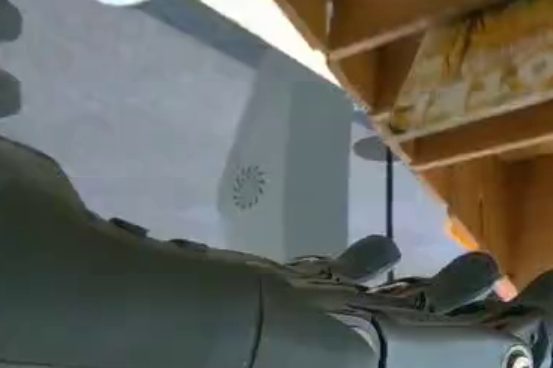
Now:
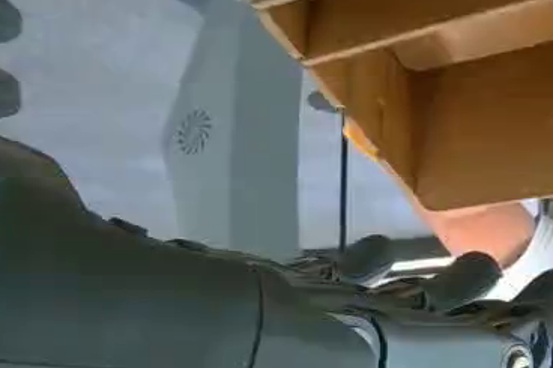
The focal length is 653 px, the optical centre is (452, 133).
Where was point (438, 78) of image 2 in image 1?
[533, 170]
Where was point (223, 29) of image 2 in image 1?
[277, 83]
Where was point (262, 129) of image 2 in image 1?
[314, 183]
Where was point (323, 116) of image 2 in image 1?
[372, 166]
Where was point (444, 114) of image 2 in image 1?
[539, 204]
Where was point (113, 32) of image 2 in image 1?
[167, 88]
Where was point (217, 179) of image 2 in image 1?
[271, 234]
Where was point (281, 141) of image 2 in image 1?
[333, 194]
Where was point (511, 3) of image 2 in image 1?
out of view
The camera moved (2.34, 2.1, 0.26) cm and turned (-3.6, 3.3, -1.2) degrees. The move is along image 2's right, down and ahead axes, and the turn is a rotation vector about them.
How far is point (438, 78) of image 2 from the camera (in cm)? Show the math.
In image 1: (533, 170)
Lens distortion: small
With the camera's turn undone = (533, 170) rotated by (3.6, -3.3, 1.2) degrees = (495, 130)
Shift in x = 495 − 438 = 57 px
Pixels from centre = 495 − 452 = 43 px
Depth = (focal length × move right − pixels from centre × move ahead) / shift = (653 × 2.34 − 43 × 0.26) / 57 = (1528.02 − 11.18) / 57 = 1516.84 / 57 = 26.6 cm
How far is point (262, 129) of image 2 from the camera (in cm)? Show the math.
In image 1: (314, 183)
Lens distortion: small
With the camera's turn undone = (314, 183) rotated by (3.6, -3.3, 1.2) degrees = (274, 139)
Shift in x = 274 − 262 = 12 px
Pixels from centre = 274 − 452 = -178 px
Depth = (focal length × move right − pixels from centre × move ahead) / shift = (653 × 2.34 − (-178) × 0.26) / 12 = (1528.02 − (-46.28)) / 12 = 1574.3 / 12 = 131.2 cm
